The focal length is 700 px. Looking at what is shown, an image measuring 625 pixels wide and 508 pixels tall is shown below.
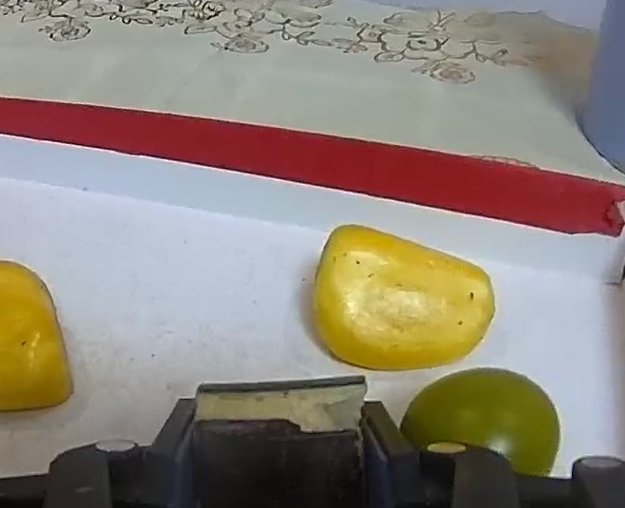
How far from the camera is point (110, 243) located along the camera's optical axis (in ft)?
0.765

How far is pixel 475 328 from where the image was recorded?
0.612ft

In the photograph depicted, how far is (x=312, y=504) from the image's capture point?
0.124 metres

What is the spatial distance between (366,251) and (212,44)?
260 mm

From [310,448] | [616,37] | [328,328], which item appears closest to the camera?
[310,448]

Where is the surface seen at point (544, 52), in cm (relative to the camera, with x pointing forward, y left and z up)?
(42.0, -14.8, 12.7)

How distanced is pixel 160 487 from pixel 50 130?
195mm

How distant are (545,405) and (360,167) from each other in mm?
109

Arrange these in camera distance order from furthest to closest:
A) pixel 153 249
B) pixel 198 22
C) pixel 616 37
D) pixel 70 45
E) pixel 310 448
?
pixel 198 22
pixel 70 45
pixel 616 37
pixel 153 249
pixel 310 448

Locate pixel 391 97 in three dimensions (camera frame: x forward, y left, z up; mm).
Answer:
(350, -40, 79)

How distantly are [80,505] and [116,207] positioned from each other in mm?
185

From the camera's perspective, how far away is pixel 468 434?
0.437 feet

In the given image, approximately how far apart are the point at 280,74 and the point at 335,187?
15.8cm

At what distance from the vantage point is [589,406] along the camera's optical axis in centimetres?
18.0

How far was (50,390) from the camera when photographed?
168 millimetres

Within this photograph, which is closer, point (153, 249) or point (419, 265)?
point (419, 265)

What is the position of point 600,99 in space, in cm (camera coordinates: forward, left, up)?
(32.0, -14.2, 7.5)

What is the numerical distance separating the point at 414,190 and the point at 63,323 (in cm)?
11.7

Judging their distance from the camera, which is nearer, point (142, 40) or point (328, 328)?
point (328, 328)

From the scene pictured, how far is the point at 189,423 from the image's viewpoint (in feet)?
0.396

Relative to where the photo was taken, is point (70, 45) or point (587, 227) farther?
point (70, 45)

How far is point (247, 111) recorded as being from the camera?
12.90 inches

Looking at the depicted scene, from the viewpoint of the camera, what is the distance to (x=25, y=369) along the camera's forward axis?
0.164 meters
